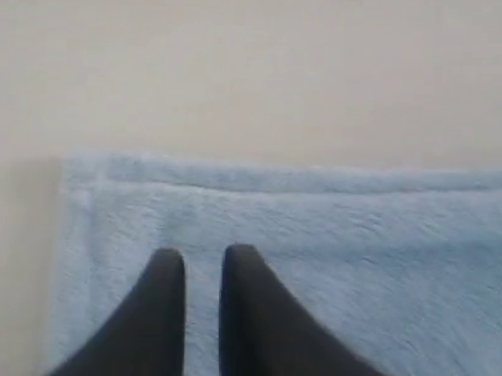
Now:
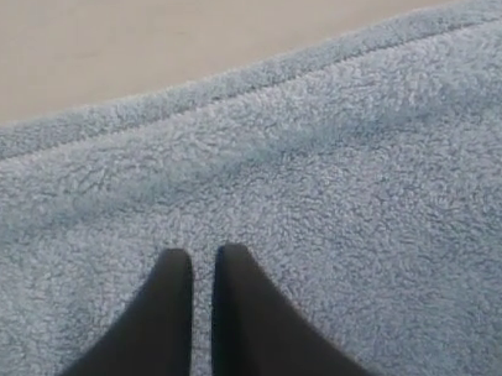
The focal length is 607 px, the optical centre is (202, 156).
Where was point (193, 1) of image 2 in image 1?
[425, 105]
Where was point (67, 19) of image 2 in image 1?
[319, 93]
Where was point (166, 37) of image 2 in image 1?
[399, 128]
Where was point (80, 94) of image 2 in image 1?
[324, 157]
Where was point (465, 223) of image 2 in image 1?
out of view
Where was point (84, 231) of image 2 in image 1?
[316, 269]
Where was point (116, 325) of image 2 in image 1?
on the gripper
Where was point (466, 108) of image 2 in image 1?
out of view
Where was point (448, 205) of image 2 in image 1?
out of view
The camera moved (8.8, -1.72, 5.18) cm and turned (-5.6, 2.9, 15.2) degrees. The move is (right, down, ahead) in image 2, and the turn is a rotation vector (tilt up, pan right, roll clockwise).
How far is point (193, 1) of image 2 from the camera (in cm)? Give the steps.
Same point in image 1: (425, 105)
Lens distortion: small
Without the rotation = (425, 105) rotated by (5.6, -2.9, -15.2) degrees = (366, -7)
Shift in x = 366 − 193 = 173 px
Pixels from centre = 366 − 202 = 164 px
Depth = (focal length × move right − pixels from centre × move ahead) ÷ shift = (607 × 8.8 − 164 × 5.18) ÷ 173 = (5341.6 − 849.52) ÷ 173 = 4492.08 ÷ 173 = 26.0 cm
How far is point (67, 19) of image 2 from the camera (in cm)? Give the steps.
Same point in image 1: (319, 93)
Lens distortion: small
Without the rotation = (319, 93) rotated by (5.6, -2.9, -15.2) degrees = (261, 9)
Shift in x = 261 − 67 = 194 px
Pixels from centre = 261 − 202 = 59 px
Depth = (focal length × move right − pixels from centre × move ahead) ÷ shift = (607 × 8.8 − 59 × 5.18) ÷ 194 = (5341.6 − 305.62) ÷ 194 = 5035.98 ÷ 194 = 26.0 cm
